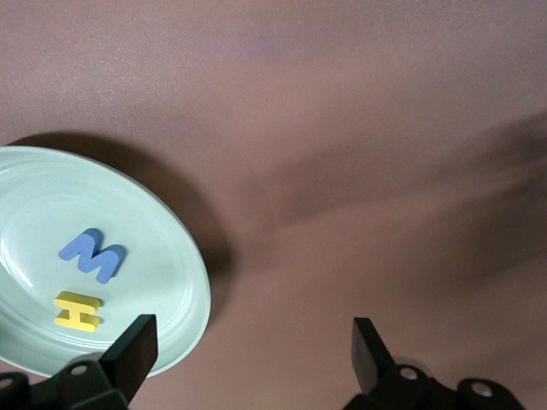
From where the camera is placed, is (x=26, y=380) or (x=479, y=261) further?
(x=479, y=261)

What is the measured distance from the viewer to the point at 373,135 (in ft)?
0.683

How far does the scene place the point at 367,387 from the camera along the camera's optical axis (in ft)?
0.396

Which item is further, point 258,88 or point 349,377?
point 349,377

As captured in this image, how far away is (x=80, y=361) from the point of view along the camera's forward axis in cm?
10.8

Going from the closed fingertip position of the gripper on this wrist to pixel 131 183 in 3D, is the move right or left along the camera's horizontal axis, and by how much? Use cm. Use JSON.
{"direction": "left", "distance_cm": 7.3}

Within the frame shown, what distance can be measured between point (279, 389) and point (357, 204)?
20.2 cm

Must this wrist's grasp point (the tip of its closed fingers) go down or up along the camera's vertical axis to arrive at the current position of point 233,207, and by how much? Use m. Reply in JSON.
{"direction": "up", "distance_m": 0.063}

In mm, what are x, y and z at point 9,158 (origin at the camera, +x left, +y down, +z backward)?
(158, -30, -195)

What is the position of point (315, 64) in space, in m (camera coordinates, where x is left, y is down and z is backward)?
(-0.023, -0.083, -0.190)

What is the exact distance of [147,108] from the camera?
0.200 meters

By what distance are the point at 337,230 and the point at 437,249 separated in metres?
0.078

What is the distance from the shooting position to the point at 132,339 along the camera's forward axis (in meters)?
0.125

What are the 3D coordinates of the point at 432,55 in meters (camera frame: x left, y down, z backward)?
(-0.089, -0.088, -0.188)

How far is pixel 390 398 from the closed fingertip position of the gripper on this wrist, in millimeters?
85

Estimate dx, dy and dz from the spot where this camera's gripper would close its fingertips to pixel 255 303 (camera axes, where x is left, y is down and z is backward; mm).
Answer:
(6, 14, -102)

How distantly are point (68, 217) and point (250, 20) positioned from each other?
17.6 centimetres

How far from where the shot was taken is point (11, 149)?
0.181 meters

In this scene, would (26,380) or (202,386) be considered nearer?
(26,380)

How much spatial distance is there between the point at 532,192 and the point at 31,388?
29.0cm

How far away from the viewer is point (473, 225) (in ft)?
0.777

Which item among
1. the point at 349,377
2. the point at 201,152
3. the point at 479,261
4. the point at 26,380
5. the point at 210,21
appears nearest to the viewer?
the point at 26,380

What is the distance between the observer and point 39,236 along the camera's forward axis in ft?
0.770

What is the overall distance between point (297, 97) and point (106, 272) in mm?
180

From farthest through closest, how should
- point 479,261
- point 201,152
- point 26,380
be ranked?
1. point 479,261
2. point 201,152
3. point 26,380

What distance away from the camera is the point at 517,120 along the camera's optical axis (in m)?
0.205

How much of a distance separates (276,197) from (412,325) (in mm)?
166
